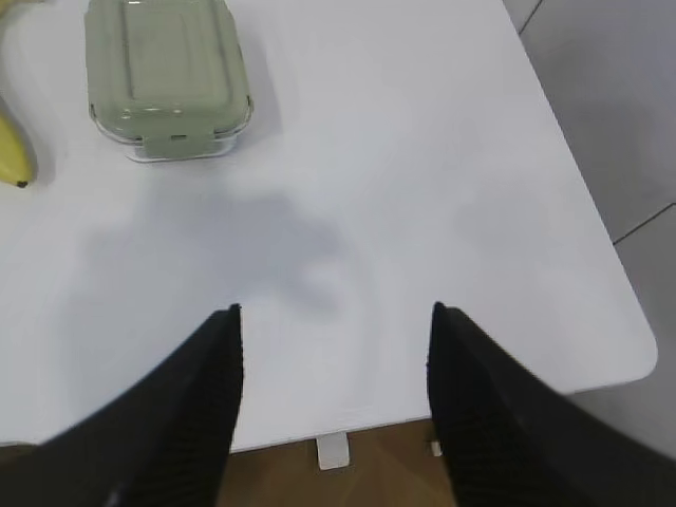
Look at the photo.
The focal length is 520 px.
[INFO] the lid located at (x=165, y=63) fingertip range (centimeters): 30.1
